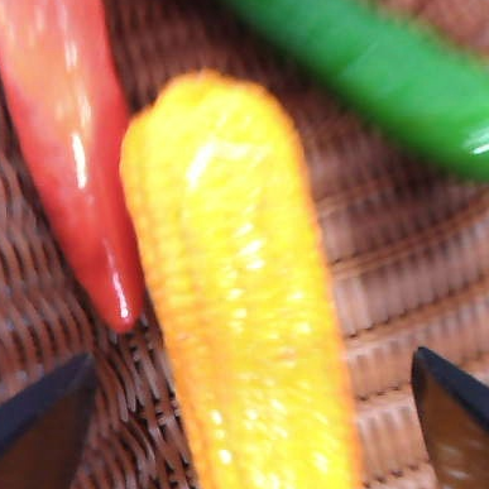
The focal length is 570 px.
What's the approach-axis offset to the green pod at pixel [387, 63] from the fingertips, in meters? 0.068 meters
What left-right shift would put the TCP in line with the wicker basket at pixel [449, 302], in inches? Right by 2.4 inches
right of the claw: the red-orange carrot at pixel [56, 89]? No
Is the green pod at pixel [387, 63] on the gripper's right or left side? Right
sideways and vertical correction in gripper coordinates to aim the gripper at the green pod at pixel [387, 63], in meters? Right by 0.037 meters / up by 0.057 meters
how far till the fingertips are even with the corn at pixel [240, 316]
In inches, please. 0.7 inches
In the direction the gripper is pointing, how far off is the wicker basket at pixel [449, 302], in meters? 0.061 meters
